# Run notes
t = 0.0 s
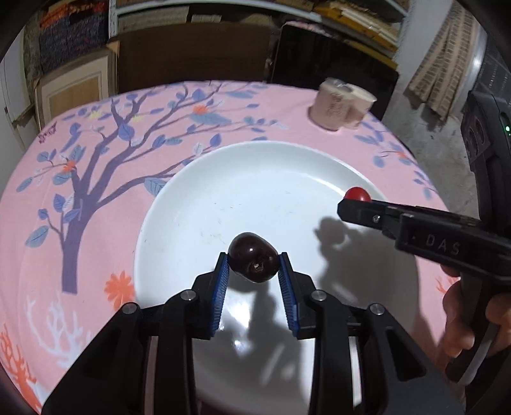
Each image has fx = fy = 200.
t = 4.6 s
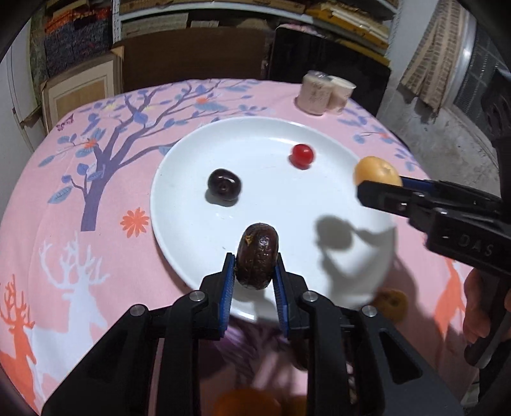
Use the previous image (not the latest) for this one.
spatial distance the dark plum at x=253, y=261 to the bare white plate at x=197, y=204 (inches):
3.3
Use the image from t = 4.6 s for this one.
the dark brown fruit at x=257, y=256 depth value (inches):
4.0
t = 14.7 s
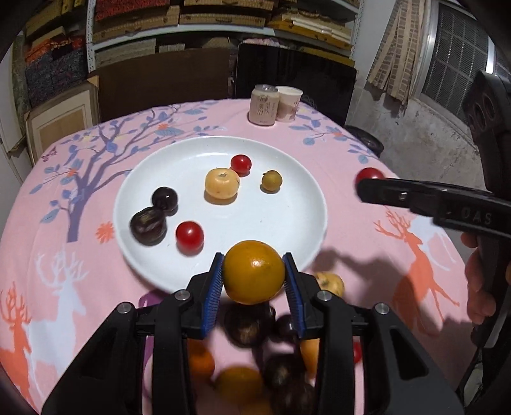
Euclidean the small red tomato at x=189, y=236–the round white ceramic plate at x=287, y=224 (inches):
4.7
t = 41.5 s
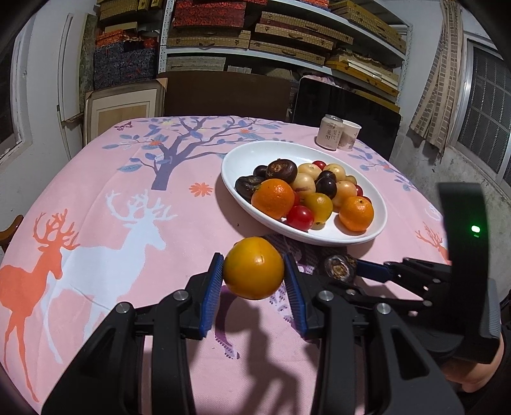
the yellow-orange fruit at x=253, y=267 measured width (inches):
1.4
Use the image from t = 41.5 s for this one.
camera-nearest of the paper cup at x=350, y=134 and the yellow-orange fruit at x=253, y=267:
yellow-orange fruit
